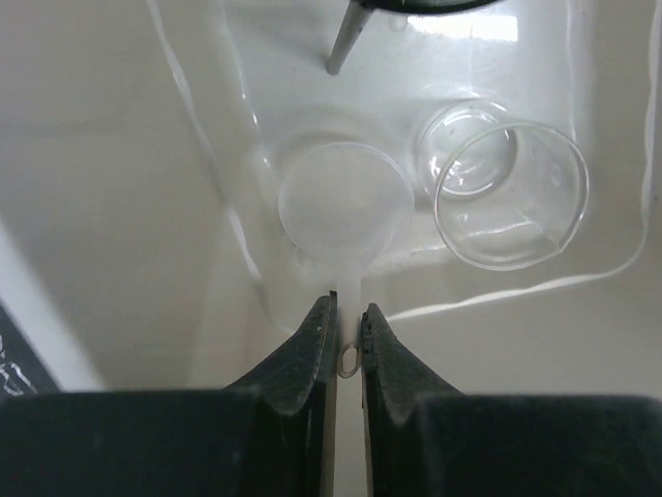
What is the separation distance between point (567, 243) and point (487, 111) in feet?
0.260

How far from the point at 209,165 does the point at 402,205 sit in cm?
9.8

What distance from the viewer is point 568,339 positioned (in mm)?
180

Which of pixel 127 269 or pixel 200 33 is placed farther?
pixel 200 33

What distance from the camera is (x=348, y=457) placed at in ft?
0.529

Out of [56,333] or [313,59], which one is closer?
[56,333]

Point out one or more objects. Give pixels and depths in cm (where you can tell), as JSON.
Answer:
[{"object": "clear glass dish", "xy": [511, 191]}, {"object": "frosted funnel", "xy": [345, 207], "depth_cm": 23.8}]

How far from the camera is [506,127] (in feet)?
0.694

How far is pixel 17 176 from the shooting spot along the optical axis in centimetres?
9.6

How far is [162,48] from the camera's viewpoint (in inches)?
6.74

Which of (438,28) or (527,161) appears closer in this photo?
(438,28)

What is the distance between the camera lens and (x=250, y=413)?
1.39 inches

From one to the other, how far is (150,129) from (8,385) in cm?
25.3

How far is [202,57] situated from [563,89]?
16.5 centimetres

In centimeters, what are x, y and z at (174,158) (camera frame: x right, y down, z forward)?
(-5.6, -3.2, 16.5)

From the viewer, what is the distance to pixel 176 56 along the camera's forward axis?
18.1 cm

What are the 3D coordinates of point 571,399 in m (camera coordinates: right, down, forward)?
(0.018, 0.011, 0.033)

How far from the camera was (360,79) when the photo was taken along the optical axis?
8.23 inches
